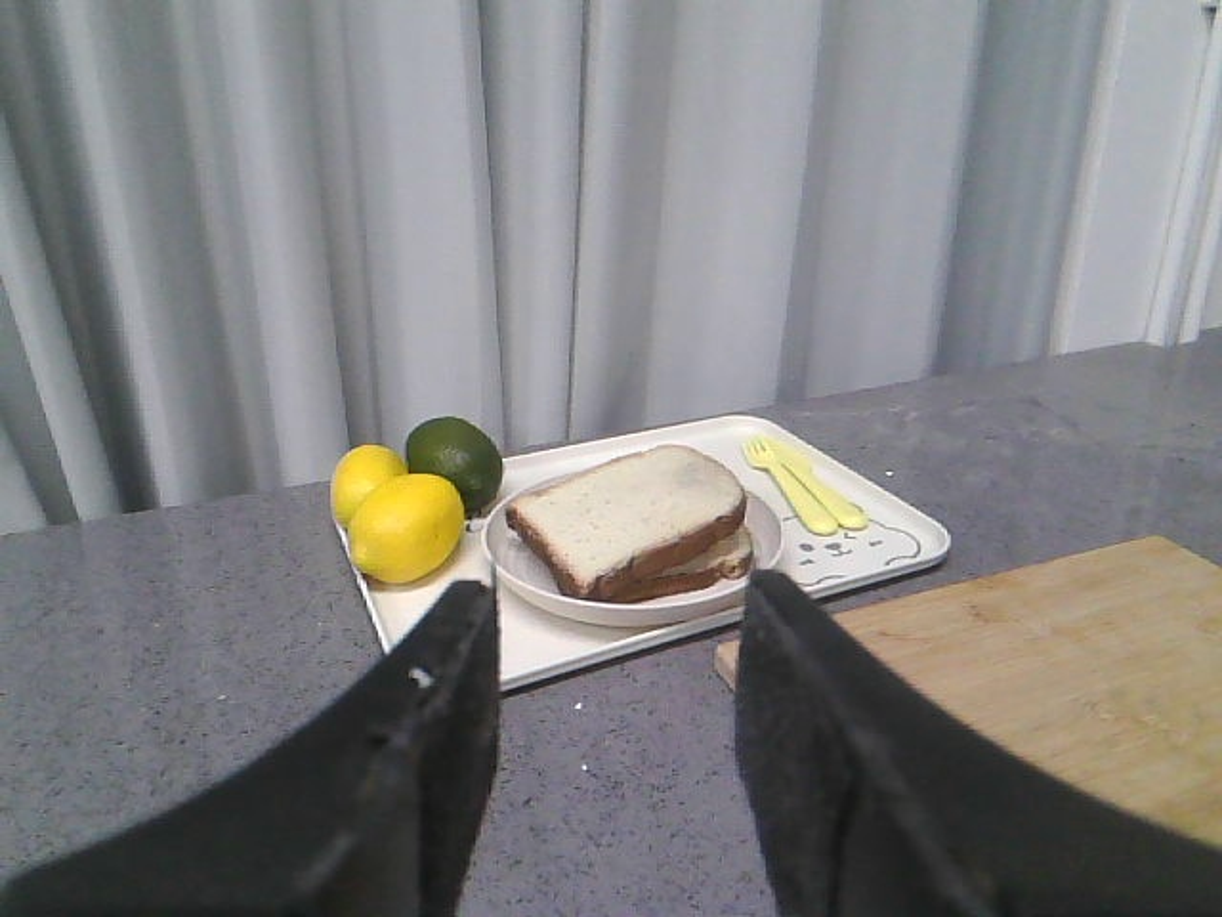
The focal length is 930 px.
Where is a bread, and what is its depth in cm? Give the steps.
Location: (642, 514)
Endpoints: (545, 562), (741, 487)
Size in pixels = √((741 - 545)² + (562 - 487)²) = 210 px
True size ≈ 13.7 cm
Distance from the camera = focal length × true size / size in pixels = 930 × 13.7 / 210 = 60.7 cm
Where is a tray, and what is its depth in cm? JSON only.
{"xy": [545, 644], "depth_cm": 54.8}
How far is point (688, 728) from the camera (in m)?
0.48
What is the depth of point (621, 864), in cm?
40.2
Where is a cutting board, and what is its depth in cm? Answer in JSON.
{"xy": [1083, 658], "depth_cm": 51.2}
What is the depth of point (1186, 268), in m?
1.01
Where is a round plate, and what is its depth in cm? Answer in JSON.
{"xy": [520, 568], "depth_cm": 61.5}
